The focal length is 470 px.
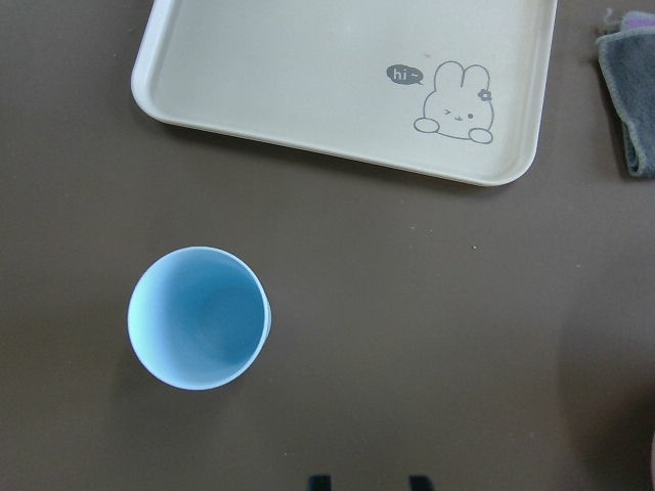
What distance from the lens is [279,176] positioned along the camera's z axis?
356 mm

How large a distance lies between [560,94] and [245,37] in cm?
24.9

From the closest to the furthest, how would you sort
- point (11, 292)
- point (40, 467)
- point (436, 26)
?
1. point (40, 467)
2. point (11, 292)
3. point (436, 26)

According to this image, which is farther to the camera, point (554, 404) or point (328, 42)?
point (328, 42)

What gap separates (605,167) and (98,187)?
1.246 ft

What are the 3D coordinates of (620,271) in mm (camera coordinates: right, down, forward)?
(209, 20, 339)

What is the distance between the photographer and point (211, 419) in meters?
0.326

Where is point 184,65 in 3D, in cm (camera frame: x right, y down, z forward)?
(-11.3, -14.0, 37.2)

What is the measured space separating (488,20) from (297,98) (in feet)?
0.538

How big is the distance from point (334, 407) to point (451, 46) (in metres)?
0.287

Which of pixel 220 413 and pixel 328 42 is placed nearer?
pixel 220 413

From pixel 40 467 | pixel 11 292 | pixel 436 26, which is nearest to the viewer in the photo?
pixel 40 467

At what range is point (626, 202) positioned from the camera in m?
0.347

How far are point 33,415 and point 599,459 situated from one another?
0.389 meters

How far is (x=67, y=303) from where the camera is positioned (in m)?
0.342

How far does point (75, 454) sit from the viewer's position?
324 mm

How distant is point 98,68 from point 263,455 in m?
0.319

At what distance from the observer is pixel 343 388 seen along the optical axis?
0.328 meters

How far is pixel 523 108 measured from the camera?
0.359 metres

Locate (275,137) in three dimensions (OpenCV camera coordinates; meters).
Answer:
(-0.040, -0.080, 0.355)

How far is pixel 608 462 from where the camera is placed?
317 mm

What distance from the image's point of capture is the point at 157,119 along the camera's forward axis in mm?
357

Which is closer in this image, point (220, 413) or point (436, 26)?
point (220, 413)
